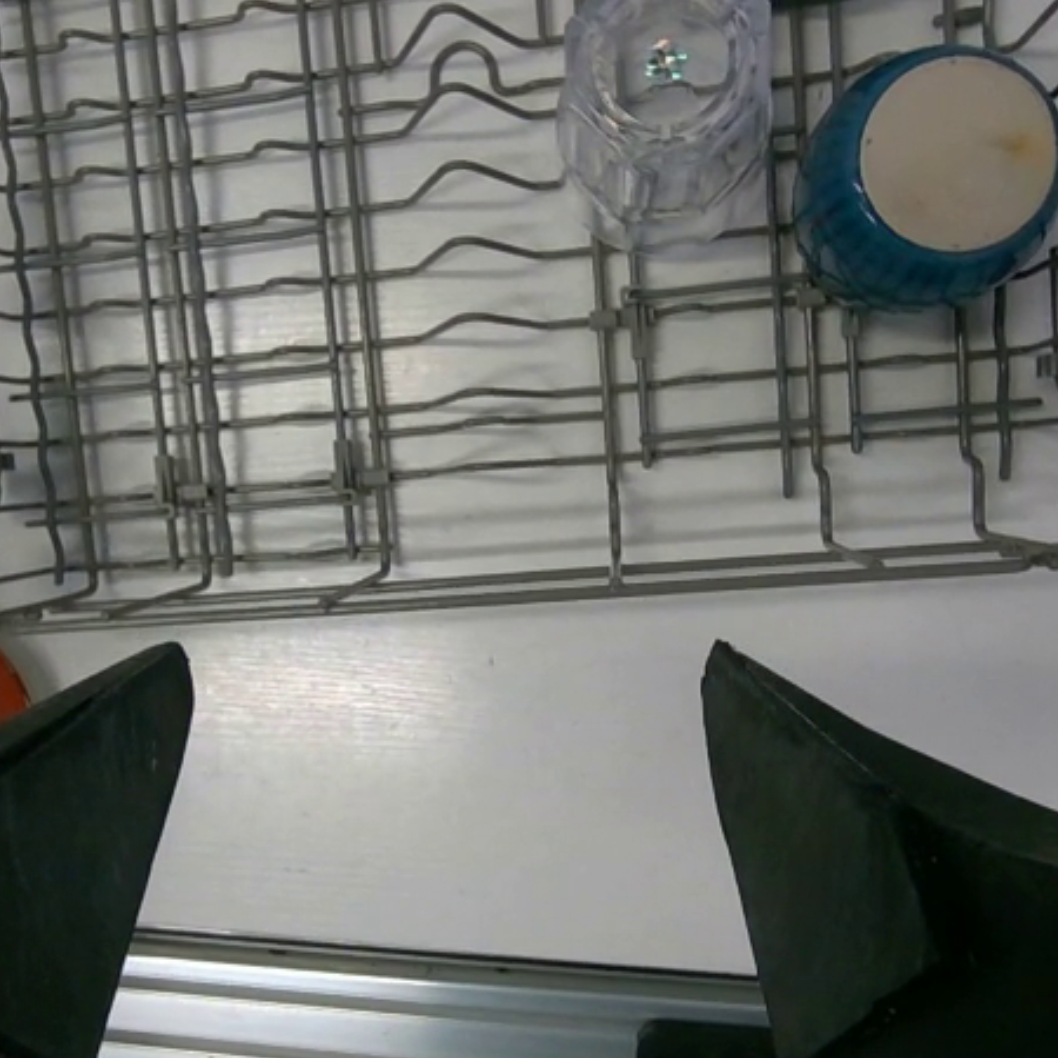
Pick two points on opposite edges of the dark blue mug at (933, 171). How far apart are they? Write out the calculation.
Actual span ≈ 8.1 cm
Edge pixels: (933, 48), (933, 306)
Span in pixels = 306 - 48 = 258 px
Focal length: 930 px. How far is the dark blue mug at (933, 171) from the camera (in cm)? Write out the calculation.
Depth = focal length * actual span / span in pixels = 930 * 8.1 / 258 = 29.2 cm
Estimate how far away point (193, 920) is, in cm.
44.7
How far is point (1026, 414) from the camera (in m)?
0.361
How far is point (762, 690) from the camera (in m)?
0.121
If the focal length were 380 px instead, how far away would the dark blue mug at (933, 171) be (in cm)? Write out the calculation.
Depth = focal length * actual span / span in pixels = 380 * 8.1 / 258 = 11.9 cm
